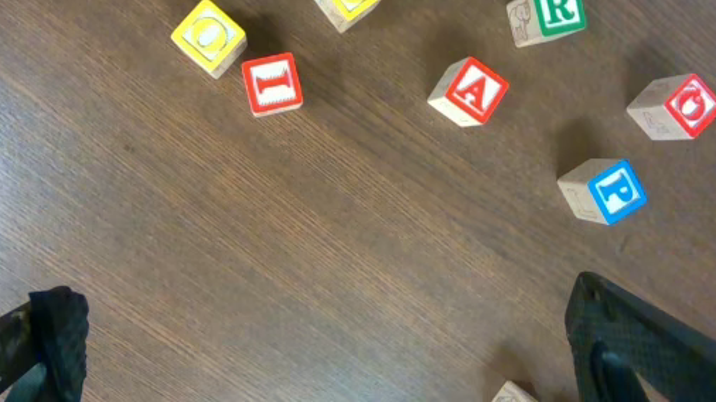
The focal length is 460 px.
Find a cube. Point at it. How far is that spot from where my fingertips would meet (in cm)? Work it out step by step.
Where the fingertips would meet: at (309, 310), depth ~ 9.5 cm
Cube: at (675, 106), depth ~ 28.2 cm
Forward = object depth - fingertip depth = 28.2 - 9.5 = 18.7 cm
Right of the fingertips ~ 22.5 cm
Down from the fingertips ~ -5.9 cm
Distance = sqrt(forward**2 + right**2 + down**2) = sqrt(18.7**2 + 22.5**2 + (-5.9)**2) = 29.8 cm
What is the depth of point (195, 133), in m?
0.286
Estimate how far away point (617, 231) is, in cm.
31.0
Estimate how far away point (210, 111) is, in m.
0.286
